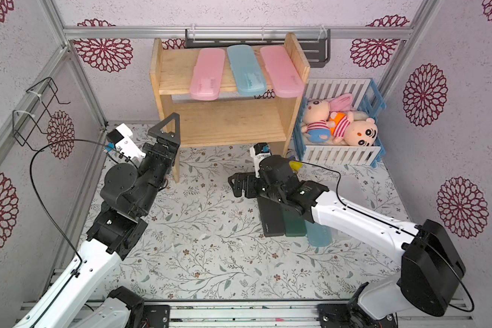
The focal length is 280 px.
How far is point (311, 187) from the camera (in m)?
0.613
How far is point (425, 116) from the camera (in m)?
0.937
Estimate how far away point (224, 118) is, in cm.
95.6
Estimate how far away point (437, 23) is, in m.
0.887
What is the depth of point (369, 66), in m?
1.091
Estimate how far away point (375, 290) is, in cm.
59.7
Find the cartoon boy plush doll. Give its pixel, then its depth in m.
(345, 130), 1.051 m
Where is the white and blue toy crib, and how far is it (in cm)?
(368, 103), 115.4 cm
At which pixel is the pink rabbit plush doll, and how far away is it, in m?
(317, 128), 1.070 m
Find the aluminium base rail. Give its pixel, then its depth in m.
(328, 324), 0.741 m
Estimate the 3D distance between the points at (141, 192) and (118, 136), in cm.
15.2
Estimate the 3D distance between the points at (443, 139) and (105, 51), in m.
1.167
